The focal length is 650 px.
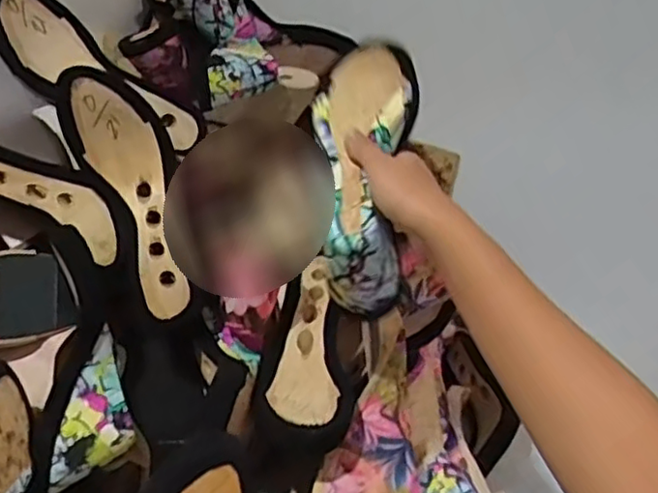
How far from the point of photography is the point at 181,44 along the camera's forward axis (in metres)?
0.696

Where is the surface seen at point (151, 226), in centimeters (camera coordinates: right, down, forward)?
(-16.4, -1.8, 60.4)

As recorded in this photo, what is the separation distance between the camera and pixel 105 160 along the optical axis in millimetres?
624

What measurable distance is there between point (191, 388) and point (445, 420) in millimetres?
268

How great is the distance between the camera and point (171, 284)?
594mm

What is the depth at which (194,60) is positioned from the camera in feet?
2.305

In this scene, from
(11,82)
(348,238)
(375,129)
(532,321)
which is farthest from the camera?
(11,82)

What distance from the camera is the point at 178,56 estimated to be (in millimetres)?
698

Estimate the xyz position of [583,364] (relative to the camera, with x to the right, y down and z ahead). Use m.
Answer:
(0.145, 0.068, 0.375)

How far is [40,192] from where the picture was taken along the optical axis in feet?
2.166

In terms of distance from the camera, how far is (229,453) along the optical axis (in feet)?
1.347

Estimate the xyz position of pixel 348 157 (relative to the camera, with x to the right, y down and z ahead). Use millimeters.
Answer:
(15, -69, 502)

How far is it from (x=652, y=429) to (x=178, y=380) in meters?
0.452

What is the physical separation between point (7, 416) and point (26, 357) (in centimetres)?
10.2

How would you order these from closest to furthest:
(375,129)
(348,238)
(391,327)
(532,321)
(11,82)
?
(532,321) → (348,238) → (375,129) → (391,327) → (11,82)

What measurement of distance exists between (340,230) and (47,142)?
43.8 centimetres

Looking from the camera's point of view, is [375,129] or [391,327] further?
[391,327]

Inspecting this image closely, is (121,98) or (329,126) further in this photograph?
(121,98)

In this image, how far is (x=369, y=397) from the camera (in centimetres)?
58.5

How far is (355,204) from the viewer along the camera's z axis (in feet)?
1.596

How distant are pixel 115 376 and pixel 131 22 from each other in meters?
0.495

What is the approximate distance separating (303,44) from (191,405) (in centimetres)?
49.2

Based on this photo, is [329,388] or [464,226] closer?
[464,226]
